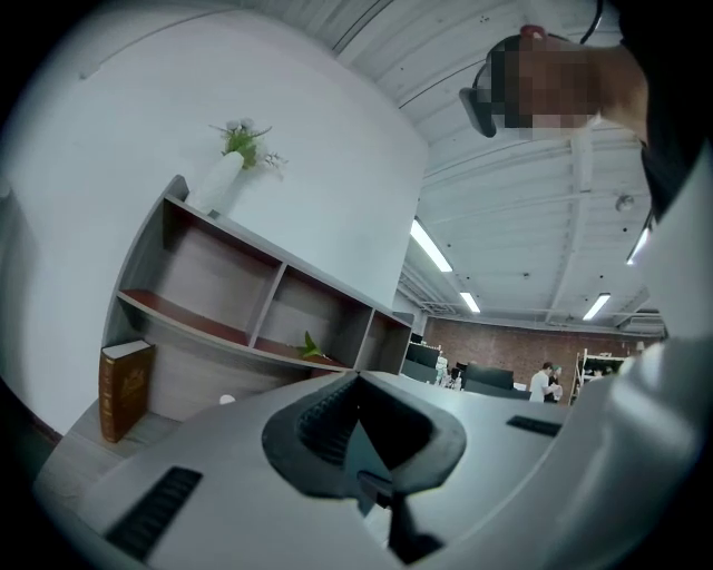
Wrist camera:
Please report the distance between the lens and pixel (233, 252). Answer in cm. The depth is 40.0 centimetres.
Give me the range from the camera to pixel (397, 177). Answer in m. That's 0.854 metres.
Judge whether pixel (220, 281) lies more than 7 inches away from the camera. yes
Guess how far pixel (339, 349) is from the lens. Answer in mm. Somewhere near 565 millimetres.
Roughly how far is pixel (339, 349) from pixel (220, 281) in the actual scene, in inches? About 16.8 inches, straight-line.
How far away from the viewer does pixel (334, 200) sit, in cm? It's roughly 60.8 centimetres from the lens.
